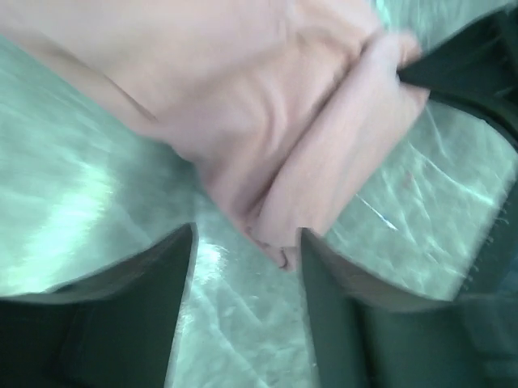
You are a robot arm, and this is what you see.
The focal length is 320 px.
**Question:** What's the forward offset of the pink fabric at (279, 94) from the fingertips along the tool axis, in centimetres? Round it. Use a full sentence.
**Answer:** Along the tool axis, the pink fabric at (279, 94) sits beyond the tool tip by 14 cm.

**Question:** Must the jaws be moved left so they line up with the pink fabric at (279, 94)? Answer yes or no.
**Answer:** No.

